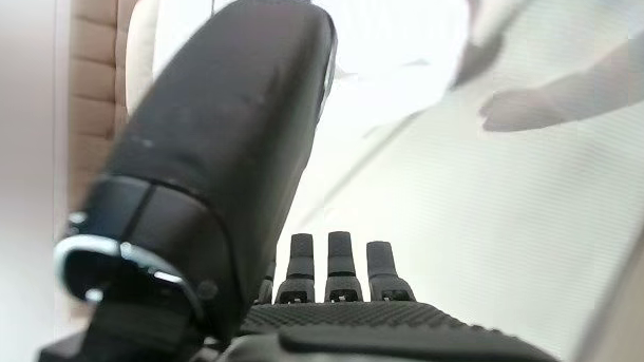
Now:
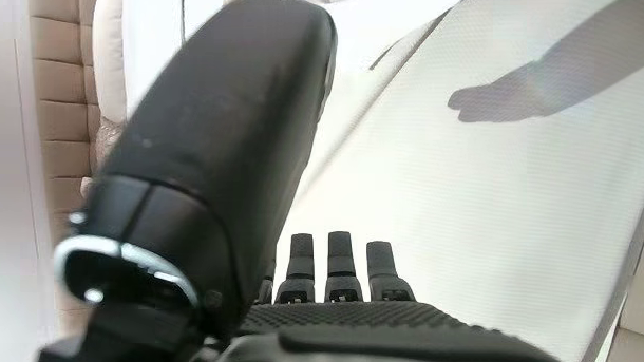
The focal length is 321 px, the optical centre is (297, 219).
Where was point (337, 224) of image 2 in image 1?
hidden
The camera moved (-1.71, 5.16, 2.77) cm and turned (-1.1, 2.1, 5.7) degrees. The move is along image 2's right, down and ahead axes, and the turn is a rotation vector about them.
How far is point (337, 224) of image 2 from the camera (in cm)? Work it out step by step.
Same point in image 1: hidden, so can't triangulate
Estimated depth ≈ 41.8 cm
